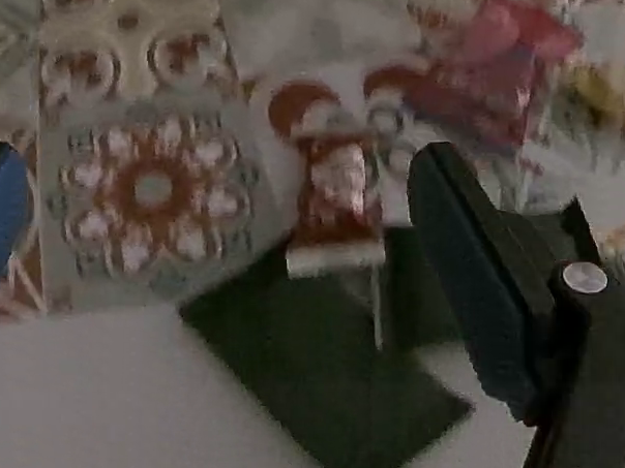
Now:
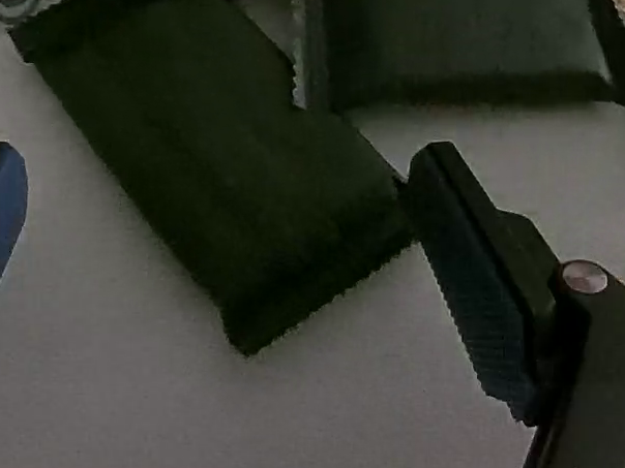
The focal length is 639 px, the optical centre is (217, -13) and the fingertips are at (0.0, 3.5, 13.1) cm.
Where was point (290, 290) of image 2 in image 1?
[380, 463]
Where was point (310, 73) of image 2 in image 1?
[385, 326]
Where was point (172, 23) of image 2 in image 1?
[289, 295]
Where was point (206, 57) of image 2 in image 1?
[316, 320]
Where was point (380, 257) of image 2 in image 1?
[434, 439]
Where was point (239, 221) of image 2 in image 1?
[343, 424]
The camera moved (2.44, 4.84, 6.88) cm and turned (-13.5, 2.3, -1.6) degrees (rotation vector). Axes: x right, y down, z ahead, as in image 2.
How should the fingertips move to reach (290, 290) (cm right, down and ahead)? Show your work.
In image 1: (380, 463)
Lens distortion: too large to triangulate
Depth ≈ 11.4 cm
Right of the camera ≈ 1.4 cm
Down from the camera ≈ 5.9 cm
Offset = (right, down, depth) − fingertips = (1.4, 5.9, 11.4) − (0.0, 3.5, 13.1) = (1.4, 2.4, -1.7) cm
Between the fingers? no
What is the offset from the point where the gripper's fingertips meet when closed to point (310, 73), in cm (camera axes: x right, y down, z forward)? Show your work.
In image 1: (385, 326)
Lens distortion: too large to triangulate
Depth ≈ 13.9 cm
Right of the camera = (x − centre x) × depth / focal length = (310 − 217) × 13.9 / 639 = 2.0 cm
Down from the camera = (y − centre y) × depth / focal length = (73 − (-13)) × 13.9 / 639 = 1.9 cm
Offset = (right, down, depth) − fingertips = (2.0, 1.9, 13.9) − (0.0, 3.5, 13.1) = (2.0, -1.6, 0.8) cm
Between the fingers? maybe
